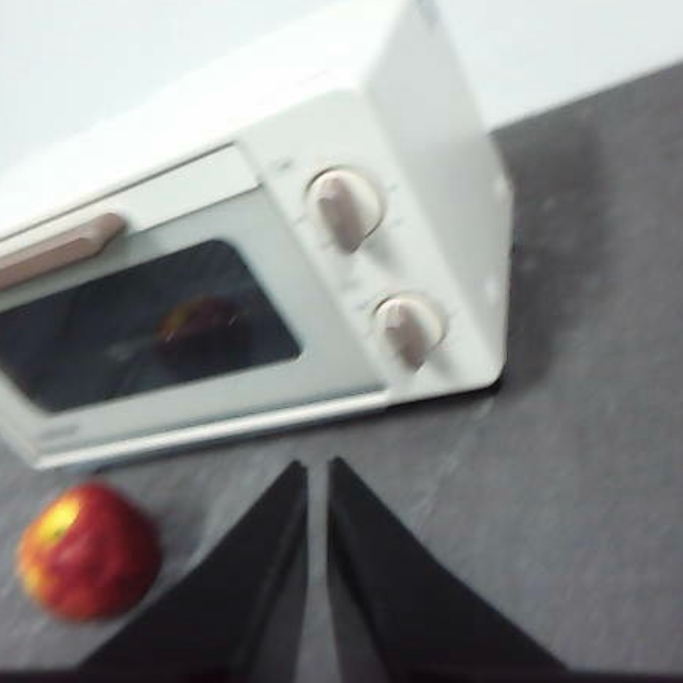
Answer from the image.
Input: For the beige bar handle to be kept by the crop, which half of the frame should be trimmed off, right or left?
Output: right
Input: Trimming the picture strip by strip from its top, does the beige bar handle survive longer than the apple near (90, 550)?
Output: no
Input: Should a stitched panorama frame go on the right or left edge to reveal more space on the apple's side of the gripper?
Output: left
